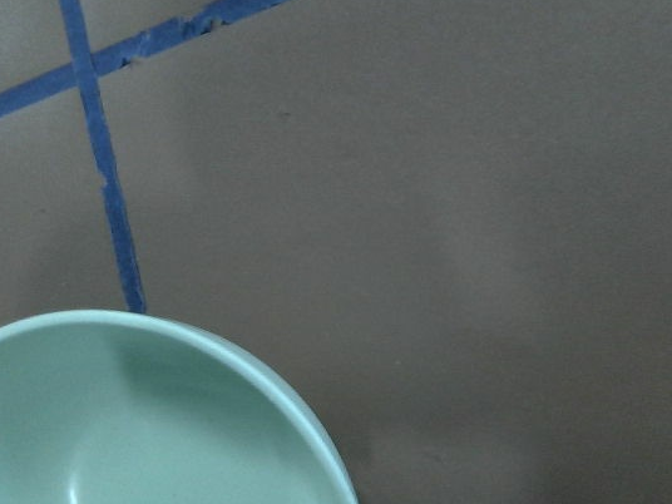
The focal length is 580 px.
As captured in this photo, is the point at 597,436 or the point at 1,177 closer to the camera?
the point at 597,436

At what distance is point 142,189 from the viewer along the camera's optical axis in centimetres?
22.1

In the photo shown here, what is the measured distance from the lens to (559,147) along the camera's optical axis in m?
0.172

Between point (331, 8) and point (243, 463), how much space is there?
155 millimetres

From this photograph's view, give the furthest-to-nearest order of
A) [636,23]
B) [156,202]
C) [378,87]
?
1. [156,202]
2. [378,87]
3. [636,23]

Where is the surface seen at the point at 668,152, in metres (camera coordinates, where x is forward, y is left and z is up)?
(0.164, -0.092, 0.028)

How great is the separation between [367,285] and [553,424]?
2.78 inches

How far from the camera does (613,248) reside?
6.69 inches

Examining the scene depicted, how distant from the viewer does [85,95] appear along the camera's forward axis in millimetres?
224

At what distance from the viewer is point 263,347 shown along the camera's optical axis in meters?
0.208

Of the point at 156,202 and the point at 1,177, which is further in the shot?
the point at 1,177

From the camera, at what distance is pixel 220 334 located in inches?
8.42

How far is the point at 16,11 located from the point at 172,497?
0.661 feet

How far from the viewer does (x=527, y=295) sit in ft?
0.585

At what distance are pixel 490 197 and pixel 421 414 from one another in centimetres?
7.4

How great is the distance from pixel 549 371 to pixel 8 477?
0.183 meters

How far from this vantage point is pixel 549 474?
180mm

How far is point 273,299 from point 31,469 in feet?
0.338

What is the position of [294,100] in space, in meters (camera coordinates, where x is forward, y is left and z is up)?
(0.197, 0.014, 0.052)

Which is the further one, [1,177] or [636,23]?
[1,177]

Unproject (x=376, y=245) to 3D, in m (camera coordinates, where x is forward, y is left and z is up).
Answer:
(0.192, -0.013, 0.002)

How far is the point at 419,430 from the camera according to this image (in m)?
0.192

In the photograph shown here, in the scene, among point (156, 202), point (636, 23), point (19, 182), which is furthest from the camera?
point (19, 182)
